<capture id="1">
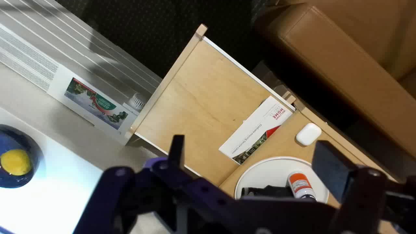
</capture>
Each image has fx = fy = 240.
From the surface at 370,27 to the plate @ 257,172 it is 21.1 inches.
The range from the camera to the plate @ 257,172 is 27.1 inches.
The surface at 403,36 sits 27.7 inches from the camera.
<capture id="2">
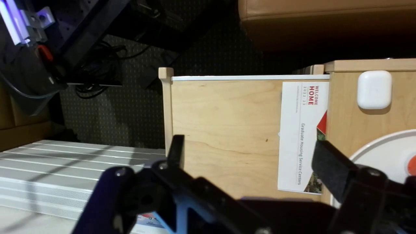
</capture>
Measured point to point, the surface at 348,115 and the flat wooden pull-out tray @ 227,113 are 8.6 inches apart.
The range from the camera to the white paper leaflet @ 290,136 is 18.4 inches.
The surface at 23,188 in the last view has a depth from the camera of 32.1 inches.
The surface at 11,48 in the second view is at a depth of 21.1 inches.
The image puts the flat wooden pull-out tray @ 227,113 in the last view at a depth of 19.5 inches.
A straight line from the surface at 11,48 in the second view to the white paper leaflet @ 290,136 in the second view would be 25.1 inches long.
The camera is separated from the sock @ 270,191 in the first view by 26.4 inches.
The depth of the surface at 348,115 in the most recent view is 15.9 inches.
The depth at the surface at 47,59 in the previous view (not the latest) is 28.7 inches.
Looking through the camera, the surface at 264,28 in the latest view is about 20.1 inches away.
